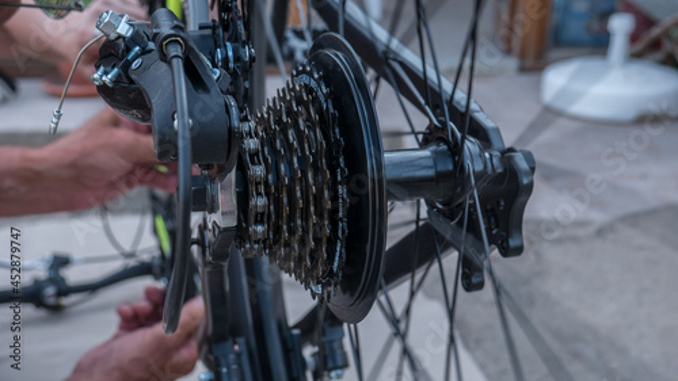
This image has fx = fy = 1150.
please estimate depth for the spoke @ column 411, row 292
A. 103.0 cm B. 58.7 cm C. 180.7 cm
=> B
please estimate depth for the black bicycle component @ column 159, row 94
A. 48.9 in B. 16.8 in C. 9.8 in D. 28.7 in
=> B
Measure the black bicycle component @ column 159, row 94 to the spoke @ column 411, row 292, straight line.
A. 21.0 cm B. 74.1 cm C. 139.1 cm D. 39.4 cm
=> A
